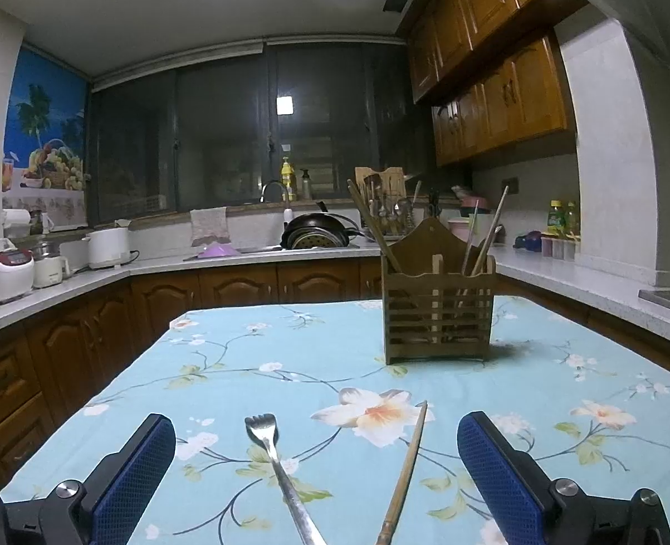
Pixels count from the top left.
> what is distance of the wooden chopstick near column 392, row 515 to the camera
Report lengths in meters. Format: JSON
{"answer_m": 0.157}
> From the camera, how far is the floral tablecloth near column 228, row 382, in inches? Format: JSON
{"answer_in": 13.7}
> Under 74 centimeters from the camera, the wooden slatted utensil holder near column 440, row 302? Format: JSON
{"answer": true}
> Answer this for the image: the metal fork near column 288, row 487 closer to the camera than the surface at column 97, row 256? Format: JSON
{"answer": true}
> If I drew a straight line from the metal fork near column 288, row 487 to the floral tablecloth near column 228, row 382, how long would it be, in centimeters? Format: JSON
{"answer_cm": 18.6}
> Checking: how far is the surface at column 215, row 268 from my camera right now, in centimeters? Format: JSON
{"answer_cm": 133.2}
